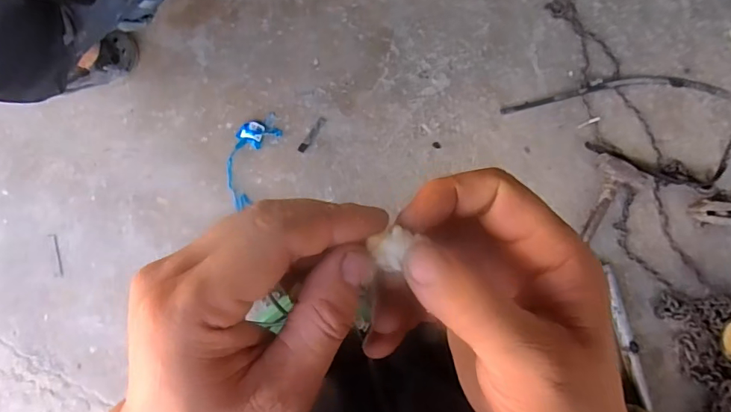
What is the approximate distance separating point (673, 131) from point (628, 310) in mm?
536

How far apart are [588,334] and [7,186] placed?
59.82 inches

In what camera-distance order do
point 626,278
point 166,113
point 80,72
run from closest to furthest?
1. point 80,72
2. point 166,113
3. point 626,278

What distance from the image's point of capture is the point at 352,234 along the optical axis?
18.1 cm

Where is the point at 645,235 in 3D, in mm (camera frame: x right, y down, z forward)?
(801, 85, 1431)

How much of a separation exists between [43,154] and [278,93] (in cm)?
66.9

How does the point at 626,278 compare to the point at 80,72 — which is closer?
the point at 80,72

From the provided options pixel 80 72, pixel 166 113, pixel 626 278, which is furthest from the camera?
pixel 626 278

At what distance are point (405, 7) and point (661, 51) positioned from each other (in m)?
0.763

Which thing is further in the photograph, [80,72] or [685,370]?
[685,370]

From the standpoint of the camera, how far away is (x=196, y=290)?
155 mm

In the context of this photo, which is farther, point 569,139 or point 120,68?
point 569,139

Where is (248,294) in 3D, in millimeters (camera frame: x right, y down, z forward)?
(-41, 31, 161)

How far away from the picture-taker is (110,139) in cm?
127.7

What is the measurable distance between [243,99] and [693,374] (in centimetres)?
149.8

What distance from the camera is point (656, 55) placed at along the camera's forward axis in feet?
4.747

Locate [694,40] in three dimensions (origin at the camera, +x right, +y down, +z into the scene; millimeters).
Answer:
(956, -486, 1451)

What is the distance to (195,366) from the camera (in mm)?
154

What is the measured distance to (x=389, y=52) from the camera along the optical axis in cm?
138.0

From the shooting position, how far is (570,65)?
1.420m

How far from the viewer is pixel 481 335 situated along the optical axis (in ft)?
0.563

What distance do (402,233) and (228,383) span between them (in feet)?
0.283

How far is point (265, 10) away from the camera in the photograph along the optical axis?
1345 mm
